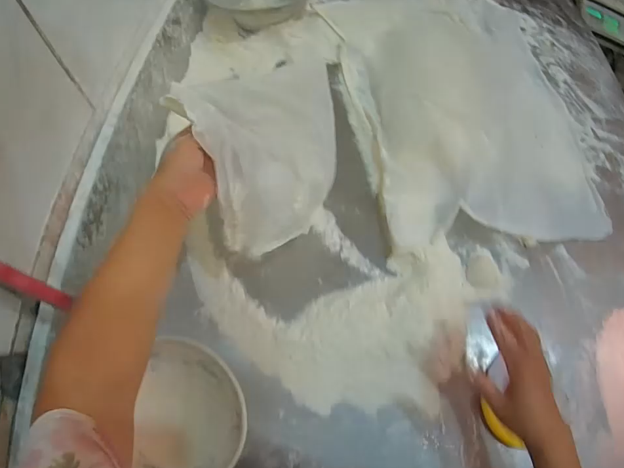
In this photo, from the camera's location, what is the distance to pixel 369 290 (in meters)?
0.531

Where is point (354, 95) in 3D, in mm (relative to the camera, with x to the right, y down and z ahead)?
(78, -241, 678)

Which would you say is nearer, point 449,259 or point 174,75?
point 449,259

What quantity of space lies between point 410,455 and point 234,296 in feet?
1.056

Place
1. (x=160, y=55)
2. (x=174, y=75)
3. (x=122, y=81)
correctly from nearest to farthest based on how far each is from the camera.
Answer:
(x=122, y=81), (x=160, y=55), (x=174, y=75)

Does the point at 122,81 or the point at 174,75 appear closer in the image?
the point at 122,81

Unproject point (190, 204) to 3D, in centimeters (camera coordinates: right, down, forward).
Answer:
(-12.1, -3.0, 39.3)

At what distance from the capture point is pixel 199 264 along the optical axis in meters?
0.572

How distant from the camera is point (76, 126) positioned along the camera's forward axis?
1.487 feet

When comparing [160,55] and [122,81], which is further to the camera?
[160,55]

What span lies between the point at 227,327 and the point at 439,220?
33.2 centimetres

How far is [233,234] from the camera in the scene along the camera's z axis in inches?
18.01

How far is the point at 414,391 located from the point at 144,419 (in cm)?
34.4

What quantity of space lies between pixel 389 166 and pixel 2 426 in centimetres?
63.5

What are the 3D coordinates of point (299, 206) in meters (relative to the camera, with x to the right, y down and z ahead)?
(-0.015, -0.033, 0.493)

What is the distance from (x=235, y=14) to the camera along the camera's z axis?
758 millimetres

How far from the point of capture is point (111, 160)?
0.510m

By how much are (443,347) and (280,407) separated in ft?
0.732

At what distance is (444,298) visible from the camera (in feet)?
1.704

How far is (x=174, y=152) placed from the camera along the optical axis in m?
0.377

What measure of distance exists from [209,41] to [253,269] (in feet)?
1.637

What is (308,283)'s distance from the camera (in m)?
0.545

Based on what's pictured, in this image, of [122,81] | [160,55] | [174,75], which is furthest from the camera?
[174,75]
